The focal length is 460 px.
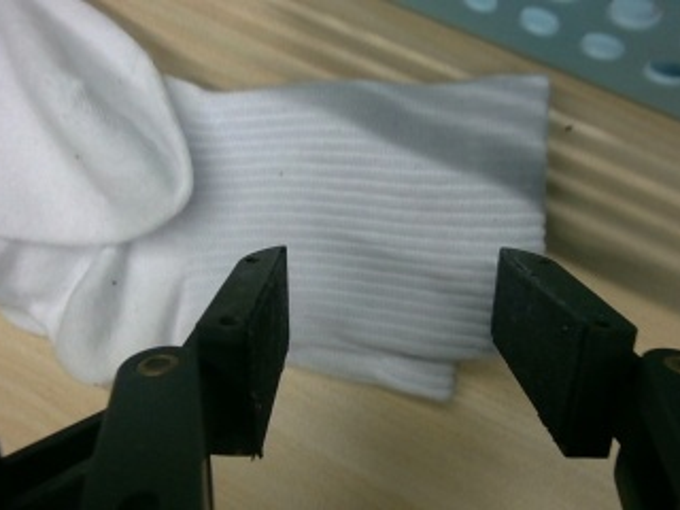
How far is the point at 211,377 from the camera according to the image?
71 millimetres

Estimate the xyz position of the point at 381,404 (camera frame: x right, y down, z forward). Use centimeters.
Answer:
(1.2, 4.4, 13.5)

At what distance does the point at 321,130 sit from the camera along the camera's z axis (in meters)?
0.137

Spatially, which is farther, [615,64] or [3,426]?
[3,426]

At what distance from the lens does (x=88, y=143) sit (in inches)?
5.31

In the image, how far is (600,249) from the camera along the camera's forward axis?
125 millimetres

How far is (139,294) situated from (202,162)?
0.149 feet

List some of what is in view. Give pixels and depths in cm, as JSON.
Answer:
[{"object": "ribbed cuff", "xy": [370, 232], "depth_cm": 13.5}]

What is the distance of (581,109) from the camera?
0.126 metres

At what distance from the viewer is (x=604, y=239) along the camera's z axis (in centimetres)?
12.5

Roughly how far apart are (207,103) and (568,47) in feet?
0.334

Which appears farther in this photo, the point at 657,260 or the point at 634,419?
the point at 657,260

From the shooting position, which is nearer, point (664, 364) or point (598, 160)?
point (664, 364)

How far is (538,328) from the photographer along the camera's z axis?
0.082 meters

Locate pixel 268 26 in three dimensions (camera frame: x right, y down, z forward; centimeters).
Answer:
(-2.2, -7.0, 14.1)

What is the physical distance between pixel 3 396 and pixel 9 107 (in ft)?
0.307

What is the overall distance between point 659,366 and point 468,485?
0.083m

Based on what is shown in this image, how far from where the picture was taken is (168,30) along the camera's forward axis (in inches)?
5.76
